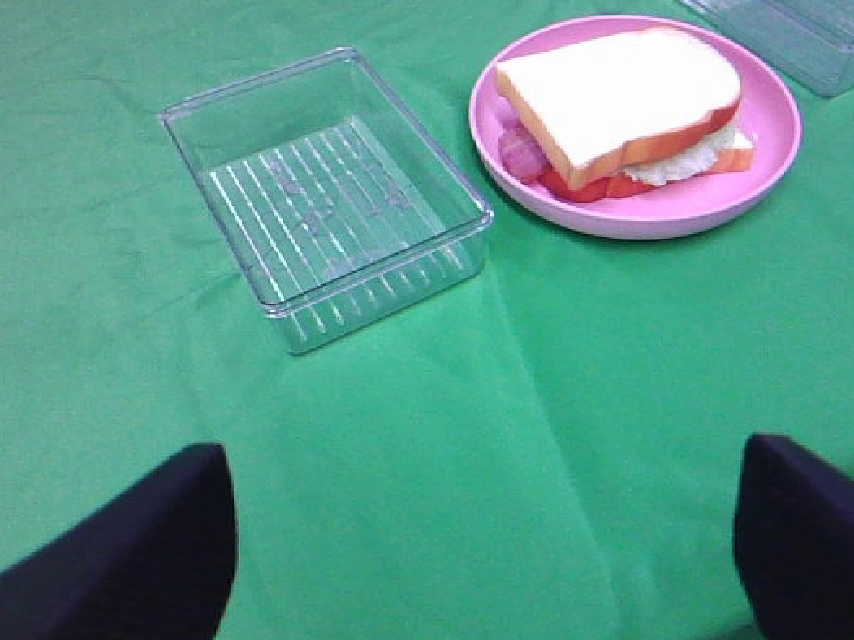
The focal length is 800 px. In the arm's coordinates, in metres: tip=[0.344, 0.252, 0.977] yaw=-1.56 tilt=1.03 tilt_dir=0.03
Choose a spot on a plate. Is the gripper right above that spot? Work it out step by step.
Plate: at (763, 171)
Going straight down, the gripper lands: below the image
Offset right in the image ≈ 0.177 m
Offset up in the image ≈ 0.319 m
Image right, in the arm's axes = (cos(yaw), sin(yaw)) = (cos(-1.56), sin(-1.56)) = (0.011, -1.000)
Image up, in the arm's axes = (-sin(yaw), cos(yaw)) = (1.000, 0.011)
Move = offset right · image right + offset up · image up = 0.177 · (0.011, -1.000) + 0.319 · (1.000, 0.011) = (0.321, -0.173) m
Goal = tip + move = (0.344, 0.252) + (0.321, -0.173) = (0.665, 0.079) m
Distance to move = √(0.321² + (-0.173)²) = 0.365 m
Lined up (within 0.02 m)? 0.365 ≥ 0.02, so no
